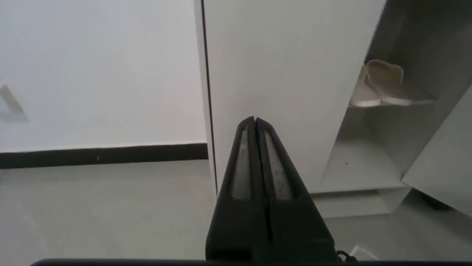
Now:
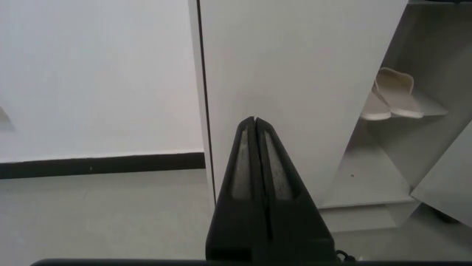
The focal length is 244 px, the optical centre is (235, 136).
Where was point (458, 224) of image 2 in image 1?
[450, 210]
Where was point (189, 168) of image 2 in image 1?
[192, 158]
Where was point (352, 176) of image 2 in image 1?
[346, 163]
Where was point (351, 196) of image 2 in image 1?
[345, 181]
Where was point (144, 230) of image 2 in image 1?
[150, 215]
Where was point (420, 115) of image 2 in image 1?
[408, 103]
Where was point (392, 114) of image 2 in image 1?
[382, 102]
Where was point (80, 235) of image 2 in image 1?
[88, 219]
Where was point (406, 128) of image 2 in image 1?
[398, 118]
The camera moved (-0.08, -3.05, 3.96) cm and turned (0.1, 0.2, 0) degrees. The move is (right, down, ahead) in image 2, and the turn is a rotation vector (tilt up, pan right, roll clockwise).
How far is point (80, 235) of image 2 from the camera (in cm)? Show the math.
Match in image 1: (88, 219)
Lens distortion: small
With the camera's turn undone = (88, 219) rotated by (-0.1, -0.2, 0) degrees = (87, 220)
Shift in y = 220 - 235 = -15 px
Pixels from centre = 220 - 136 = 84 px
Depth = (focal length * move down - pixels from centre * move ahead) / shift = (244 * (-3.05) - 84 * 3.96) / (-15) = (-744.2 - 332.64) / (-15) = -1076.84 / (-15) = 71.8 cm
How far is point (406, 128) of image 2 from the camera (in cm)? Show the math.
Match in image 1: (398, 118)
Lens distortion: small
With the camera's turn undone = (398, 118) rotated by (-0.1, -0.2, 0) degrees = (397, 118)
Shift in y = 118 - 128 = -10 px
Pixels from centre = 118 - 136 = -18 px
Depth = (focal length * move down - pixels from centre * move ahead) / shift = (244 * (-3.05) - (-18) * 3.96) / (-10) = (-744.2 - (-71.28)) / (-10) = -672.92 / (-10) = 67.3 cm
